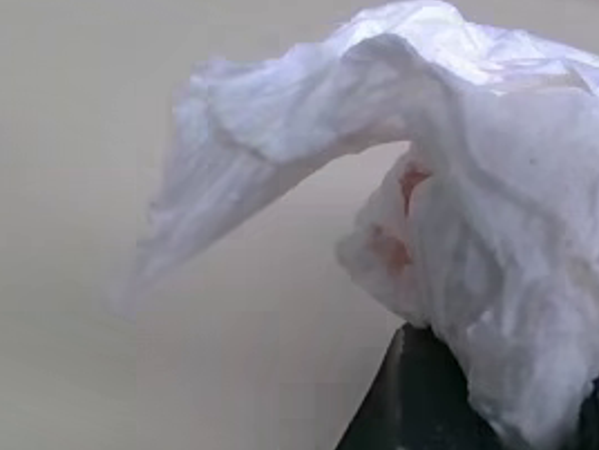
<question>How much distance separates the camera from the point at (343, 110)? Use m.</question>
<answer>0.081m</answer>
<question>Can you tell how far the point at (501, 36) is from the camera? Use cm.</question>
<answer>8.9cm</answer>
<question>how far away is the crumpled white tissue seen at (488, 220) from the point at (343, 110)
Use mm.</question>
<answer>19mm</answer>
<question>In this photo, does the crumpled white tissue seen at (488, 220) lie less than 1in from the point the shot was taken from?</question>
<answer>nope</answer>
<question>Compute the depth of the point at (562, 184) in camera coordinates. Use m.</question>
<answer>0.069m</answer>
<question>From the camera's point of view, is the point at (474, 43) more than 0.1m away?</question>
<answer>nope</answer>
